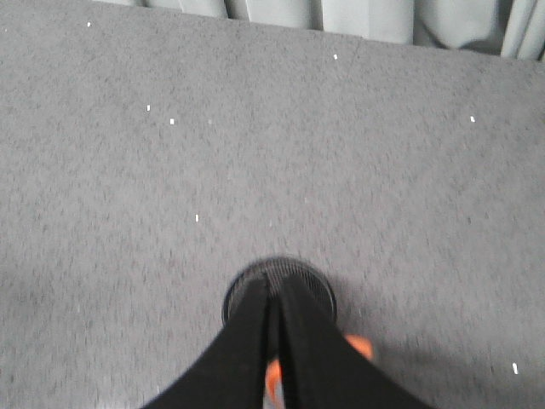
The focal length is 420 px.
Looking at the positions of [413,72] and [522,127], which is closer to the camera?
[522,127]

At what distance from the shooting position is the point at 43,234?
498 millimetres

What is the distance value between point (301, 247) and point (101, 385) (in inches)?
9.30

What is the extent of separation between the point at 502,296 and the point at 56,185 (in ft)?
1.722

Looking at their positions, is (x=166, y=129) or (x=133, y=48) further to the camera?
(x=133, y=48)

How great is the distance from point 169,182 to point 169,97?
0.479ft

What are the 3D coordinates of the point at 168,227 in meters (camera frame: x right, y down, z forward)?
(-0.125, 0.037, 0.485)

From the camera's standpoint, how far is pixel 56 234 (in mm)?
496

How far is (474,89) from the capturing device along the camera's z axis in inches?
20.99

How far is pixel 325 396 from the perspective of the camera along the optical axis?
62mm

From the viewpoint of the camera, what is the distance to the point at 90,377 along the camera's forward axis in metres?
0.408

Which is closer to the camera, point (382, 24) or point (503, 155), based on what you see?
point (503, 155)

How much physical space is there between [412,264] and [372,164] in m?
0.130

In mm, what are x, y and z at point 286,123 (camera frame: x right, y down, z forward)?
(14, -95, 545)

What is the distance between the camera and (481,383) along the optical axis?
1.202 feet

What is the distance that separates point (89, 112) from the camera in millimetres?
596

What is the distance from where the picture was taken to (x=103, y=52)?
66.1 cm
